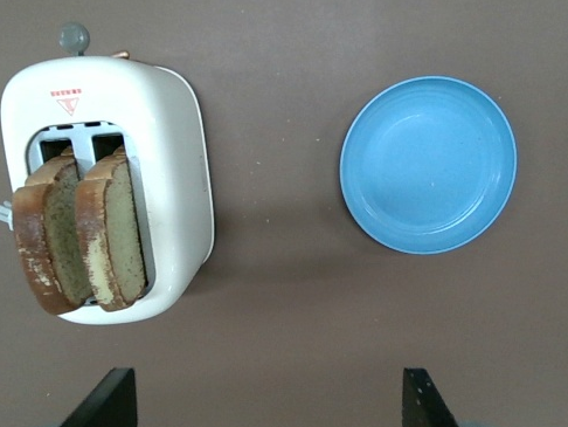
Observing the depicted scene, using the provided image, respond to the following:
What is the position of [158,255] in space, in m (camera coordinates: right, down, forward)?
(-0.103, 0.035, 0.377)

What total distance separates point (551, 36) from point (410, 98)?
0.173 meters

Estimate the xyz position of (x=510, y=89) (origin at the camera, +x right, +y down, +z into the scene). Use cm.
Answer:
(25.7, -14.1, 50.1)

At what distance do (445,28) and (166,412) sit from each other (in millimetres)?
579

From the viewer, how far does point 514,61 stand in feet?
1.622

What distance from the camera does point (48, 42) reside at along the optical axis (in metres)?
0.496

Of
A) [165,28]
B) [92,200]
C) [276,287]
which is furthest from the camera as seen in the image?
[276,287]

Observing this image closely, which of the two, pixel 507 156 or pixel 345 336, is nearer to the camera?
pixel 507 156

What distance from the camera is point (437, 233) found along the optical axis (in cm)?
52.6

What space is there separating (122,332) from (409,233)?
0.373 m

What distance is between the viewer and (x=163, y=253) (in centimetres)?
37.8

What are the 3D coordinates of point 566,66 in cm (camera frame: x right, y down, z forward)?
(31.9, -16.7, 49.4)

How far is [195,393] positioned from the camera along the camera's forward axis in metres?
0.590

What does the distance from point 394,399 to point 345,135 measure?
34.8 centimetres

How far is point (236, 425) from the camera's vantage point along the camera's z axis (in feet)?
1.965

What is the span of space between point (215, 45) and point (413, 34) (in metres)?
0.218

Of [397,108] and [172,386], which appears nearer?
[397,108]

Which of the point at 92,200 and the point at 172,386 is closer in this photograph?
the point at 92,200

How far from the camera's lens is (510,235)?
21.19 inches

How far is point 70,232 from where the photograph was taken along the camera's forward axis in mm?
344

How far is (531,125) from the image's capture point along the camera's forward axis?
1.672ft

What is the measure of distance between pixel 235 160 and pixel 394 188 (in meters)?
0.186

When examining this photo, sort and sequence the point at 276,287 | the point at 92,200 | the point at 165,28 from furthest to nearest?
the point at 276,287, the point at 165,28, the point at 92,200
